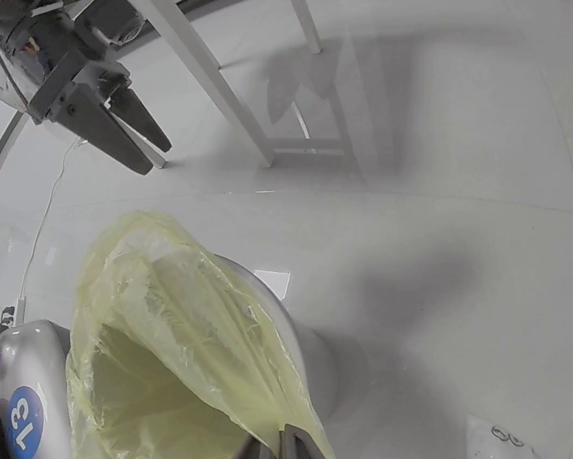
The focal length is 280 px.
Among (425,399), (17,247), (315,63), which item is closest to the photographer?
(425,399)

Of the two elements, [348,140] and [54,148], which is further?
[54,148]

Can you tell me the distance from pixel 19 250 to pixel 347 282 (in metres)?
1.397

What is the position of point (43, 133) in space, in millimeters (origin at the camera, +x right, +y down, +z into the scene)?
(-1599, -720, 1498)

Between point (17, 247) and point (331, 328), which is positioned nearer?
point (331, 328)

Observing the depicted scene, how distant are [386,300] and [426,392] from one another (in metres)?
0.135

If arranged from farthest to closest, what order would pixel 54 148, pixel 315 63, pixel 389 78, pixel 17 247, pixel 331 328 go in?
pixel 54 148, pixel 17 247, pixel 315 63, pixel 389 78, pixel 331 328

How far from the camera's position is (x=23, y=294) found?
2.627ft

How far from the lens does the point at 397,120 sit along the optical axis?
19.69 inches

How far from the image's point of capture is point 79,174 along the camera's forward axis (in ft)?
3.090

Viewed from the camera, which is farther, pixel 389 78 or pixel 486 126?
pixel 389 78

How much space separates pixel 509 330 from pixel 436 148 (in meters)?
0.305

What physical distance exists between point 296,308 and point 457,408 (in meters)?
0.266

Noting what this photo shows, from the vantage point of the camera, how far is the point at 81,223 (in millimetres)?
781

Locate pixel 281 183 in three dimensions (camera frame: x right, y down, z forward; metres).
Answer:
(-0.009, -0.087, 0.531)

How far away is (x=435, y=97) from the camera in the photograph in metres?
0.493

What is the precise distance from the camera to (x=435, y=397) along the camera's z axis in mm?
291

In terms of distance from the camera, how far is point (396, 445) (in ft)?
0.917

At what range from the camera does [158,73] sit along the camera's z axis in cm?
103.1

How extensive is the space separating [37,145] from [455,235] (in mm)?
2208

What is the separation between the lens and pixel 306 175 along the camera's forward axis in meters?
0.518

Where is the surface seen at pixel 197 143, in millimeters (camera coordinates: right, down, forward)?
(-221, -220, 692)

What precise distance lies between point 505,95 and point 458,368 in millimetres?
497
